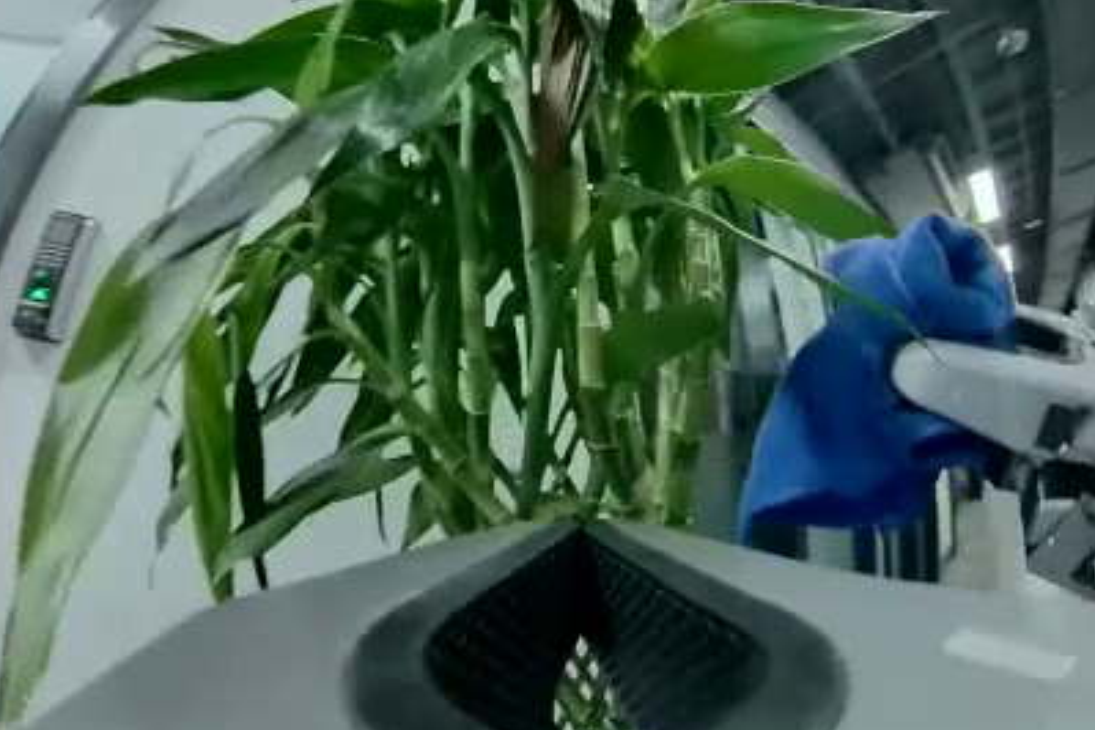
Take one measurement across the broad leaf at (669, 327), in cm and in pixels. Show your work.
Real size ≈ 7.1 cm
Endpoints: (605, 361), (712, 305)
Size in pixels = √((712 − 605)² + (361 − 305)²) = 121 px
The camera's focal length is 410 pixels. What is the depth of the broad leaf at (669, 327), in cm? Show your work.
Depth = focal length × real size ÷ size in pixels = 410 × 7.1 ÷ 121 = 24.1 cm
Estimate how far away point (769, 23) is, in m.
0.20
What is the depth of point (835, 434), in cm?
16.6
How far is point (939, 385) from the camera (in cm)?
12.5
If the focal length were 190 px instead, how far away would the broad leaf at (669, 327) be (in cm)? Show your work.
Depth = focal length × real size ÷ size in pixels = 190 × 7.1 ÷ 121 = 11.1 cm
